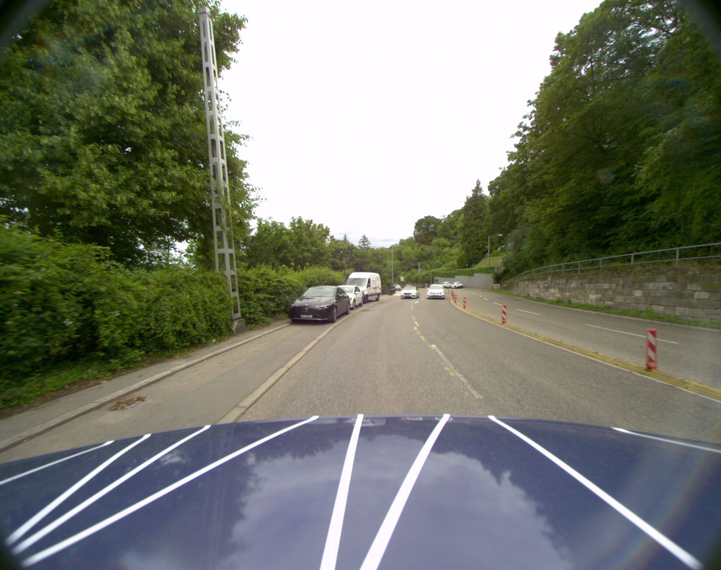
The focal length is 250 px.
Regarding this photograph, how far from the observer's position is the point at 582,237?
54.9 feet

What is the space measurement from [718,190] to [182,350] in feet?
59.5

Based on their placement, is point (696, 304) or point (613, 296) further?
point (613, 296)

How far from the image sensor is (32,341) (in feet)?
11.0

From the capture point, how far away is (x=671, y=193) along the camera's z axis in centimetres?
1031

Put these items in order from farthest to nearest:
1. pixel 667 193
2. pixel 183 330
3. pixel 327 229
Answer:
1. pixel 327 229
2. pixel 667 193
3. pixel 183 330

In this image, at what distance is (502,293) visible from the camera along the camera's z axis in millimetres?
34138

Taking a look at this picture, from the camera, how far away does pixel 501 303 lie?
20490 mm

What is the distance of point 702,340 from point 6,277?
15.2m

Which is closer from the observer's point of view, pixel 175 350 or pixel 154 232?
pixel 175 350

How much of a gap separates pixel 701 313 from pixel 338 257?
43.1 metres

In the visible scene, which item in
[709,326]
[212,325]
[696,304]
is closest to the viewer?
[212,325]

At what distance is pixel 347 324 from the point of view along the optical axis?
1060cm

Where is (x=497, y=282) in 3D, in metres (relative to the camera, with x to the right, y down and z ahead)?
(23.87, -0.50, 44.38)

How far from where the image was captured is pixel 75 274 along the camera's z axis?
3.78 metres

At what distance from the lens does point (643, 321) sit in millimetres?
10518

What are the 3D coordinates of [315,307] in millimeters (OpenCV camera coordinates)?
(-1692, 833, 9543)

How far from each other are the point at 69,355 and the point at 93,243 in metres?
4.58

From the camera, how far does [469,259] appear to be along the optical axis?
78665 millimetres

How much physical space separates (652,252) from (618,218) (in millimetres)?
3134

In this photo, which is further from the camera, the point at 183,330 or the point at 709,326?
the point at 709,326

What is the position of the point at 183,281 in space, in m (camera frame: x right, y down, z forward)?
(-4.18, -0.07, 6.02)

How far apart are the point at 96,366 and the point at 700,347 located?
533 inches
